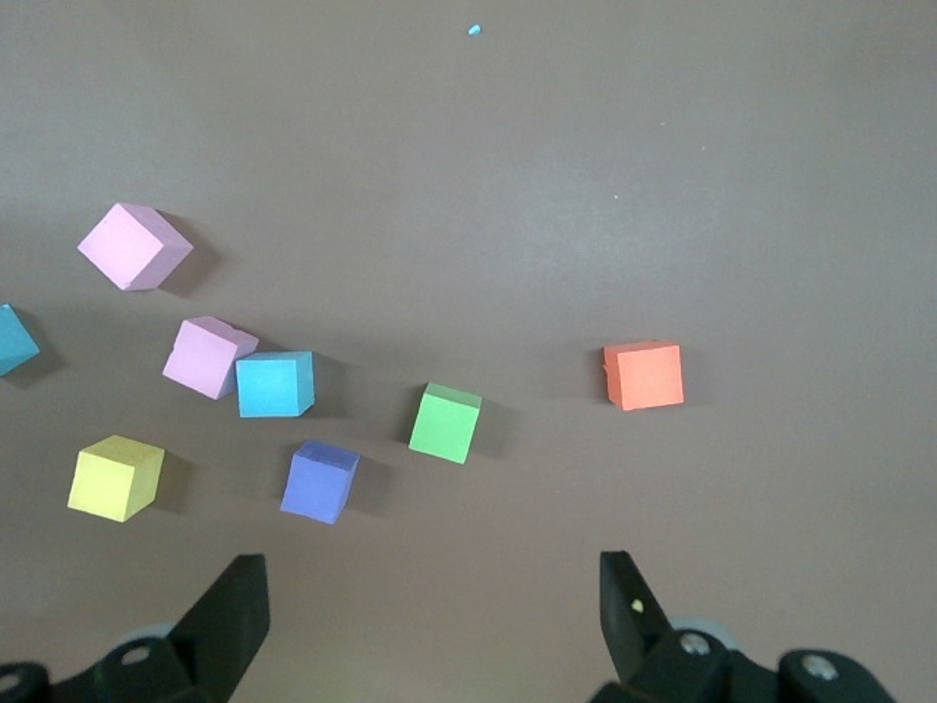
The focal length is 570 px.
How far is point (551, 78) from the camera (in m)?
0.57
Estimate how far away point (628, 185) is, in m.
0.59
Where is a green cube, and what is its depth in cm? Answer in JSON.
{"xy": [444, 423], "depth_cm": 56.7}
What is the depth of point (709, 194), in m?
0.59
